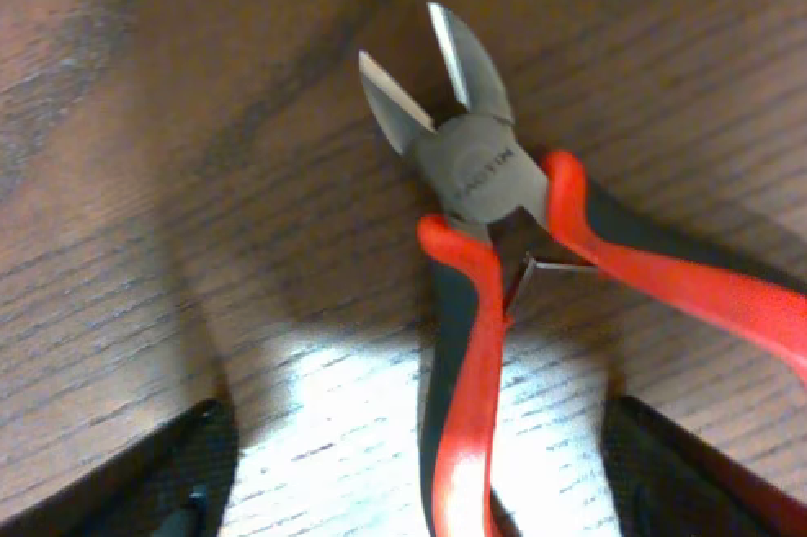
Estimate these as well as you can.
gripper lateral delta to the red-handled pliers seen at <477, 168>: 0.9 centimeters to the right
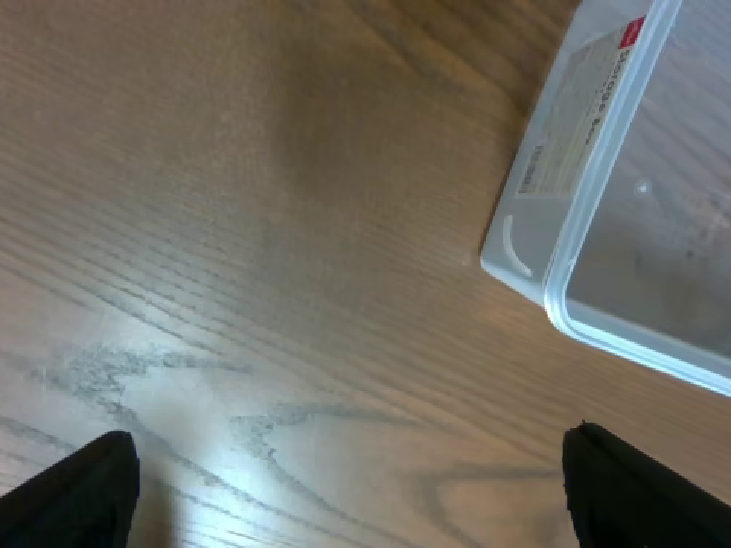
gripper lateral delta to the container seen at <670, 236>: 19.2 centimeters to the right
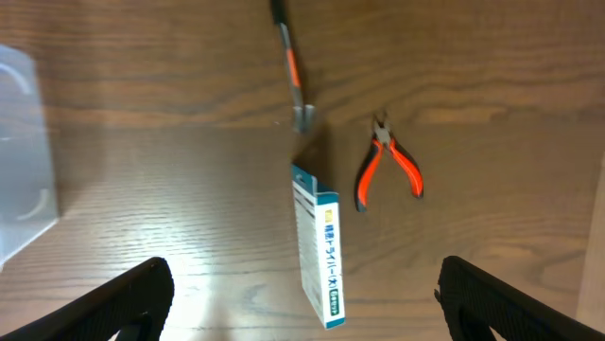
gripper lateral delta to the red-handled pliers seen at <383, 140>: 8.9 centimeters to the right
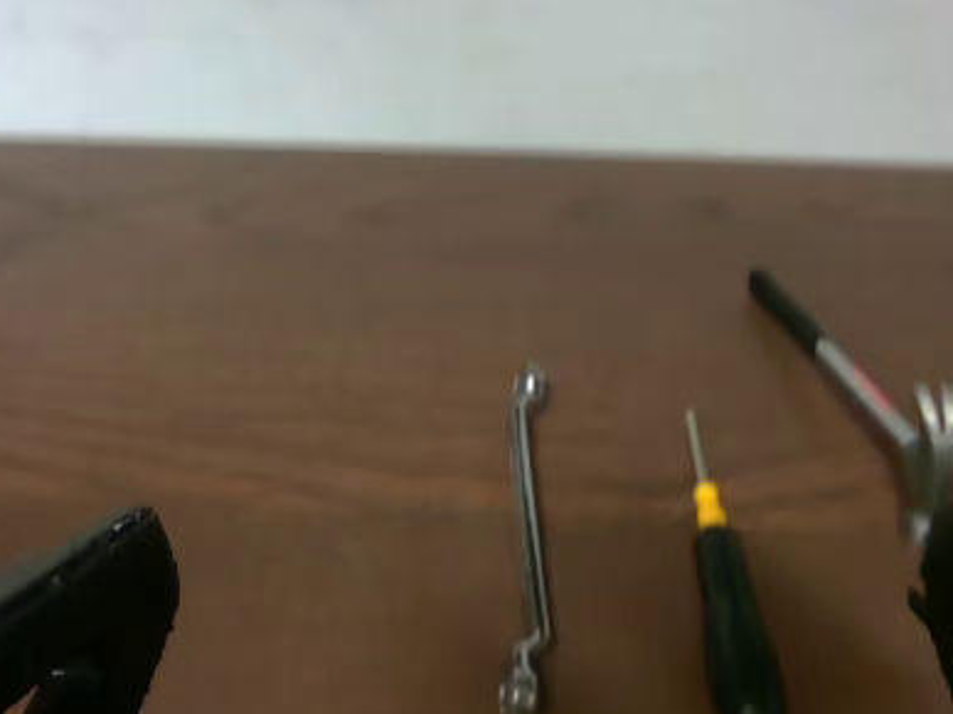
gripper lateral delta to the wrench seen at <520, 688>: 0.4 centimeters to the left
